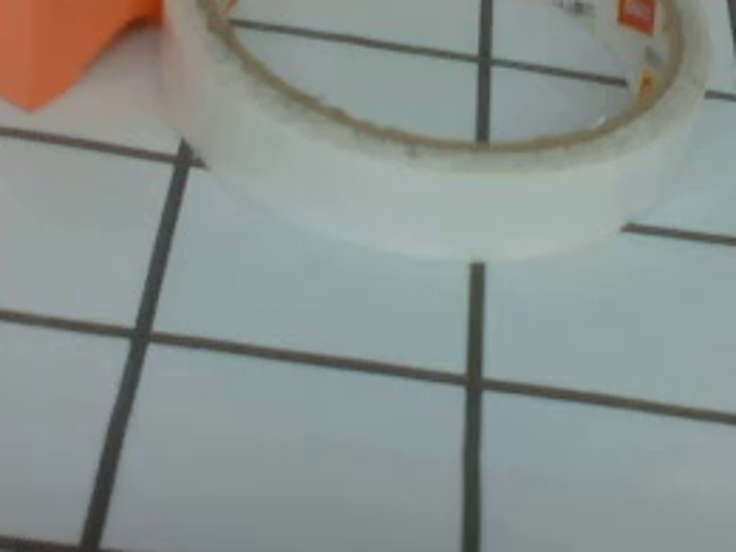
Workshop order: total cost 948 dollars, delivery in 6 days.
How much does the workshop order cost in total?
948 dollars
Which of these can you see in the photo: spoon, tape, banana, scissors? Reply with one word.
Tape
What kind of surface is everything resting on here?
White with a dark grid
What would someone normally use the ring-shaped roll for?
Sticking things together
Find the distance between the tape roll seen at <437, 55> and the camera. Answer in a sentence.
From where the picture was taken, the tape roll seen at <437, 55> is about 11.9 inches away.
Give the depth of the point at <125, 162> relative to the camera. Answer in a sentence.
The point at <125, 162> lies at roughly 10.6 inches from the camera.
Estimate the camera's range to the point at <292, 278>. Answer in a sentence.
From the lens, the point at <292, 278> is about 10.0 inches away.
